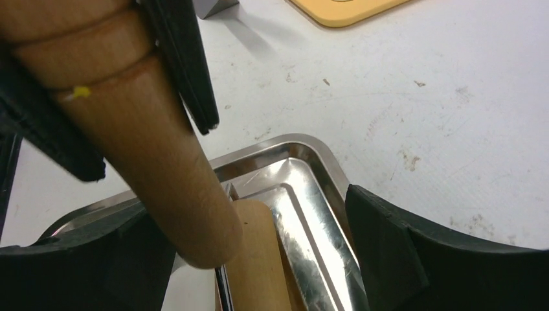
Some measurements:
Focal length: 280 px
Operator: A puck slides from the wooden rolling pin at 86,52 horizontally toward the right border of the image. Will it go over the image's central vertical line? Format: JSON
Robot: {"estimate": "yes"}
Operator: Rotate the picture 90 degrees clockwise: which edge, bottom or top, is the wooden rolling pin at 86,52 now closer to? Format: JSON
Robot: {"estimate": "top"}
